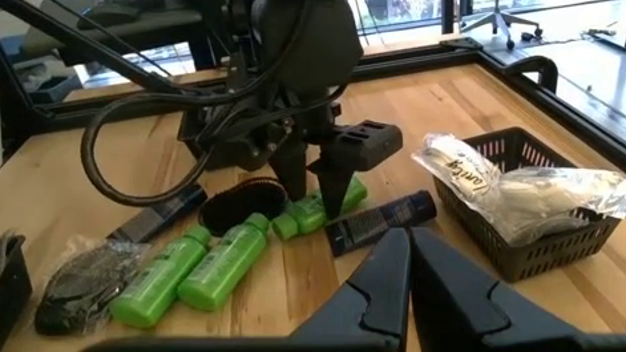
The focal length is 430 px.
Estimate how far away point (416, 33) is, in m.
3.429
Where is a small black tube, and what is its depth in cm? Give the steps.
Position in the image: (354, 233)
Opposite edges: (328, 242), (434, 201)
Size in the image = sqrt((434 - 328)**2 + (242 - 201)**2) = 114 px
Physical size ~ 10.3 cm
Distance from the camera = focal length * physical size / size in the image = 430 * 10.3 / 114 = 38.9 cm
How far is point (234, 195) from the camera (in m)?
0.460
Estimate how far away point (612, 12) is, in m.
3.565
